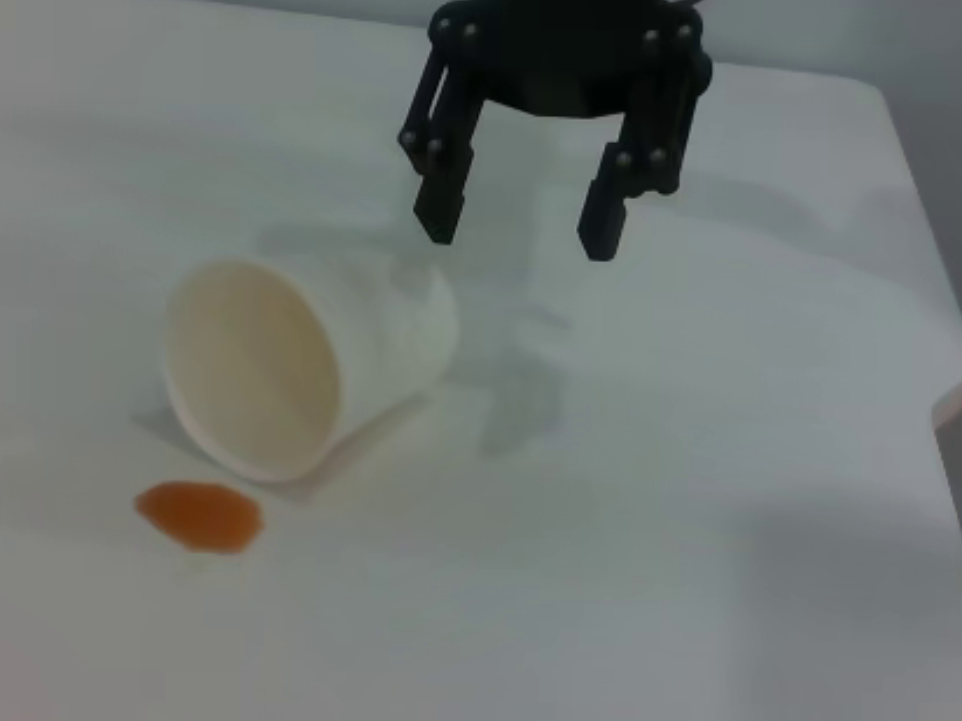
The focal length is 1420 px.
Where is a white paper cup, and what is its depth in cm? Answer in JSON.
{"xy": [302, 362], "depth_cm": 46.1}
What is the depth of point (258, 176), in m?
0.67
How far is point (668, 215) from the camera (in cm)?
67.1
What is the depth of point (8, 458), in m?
0.44
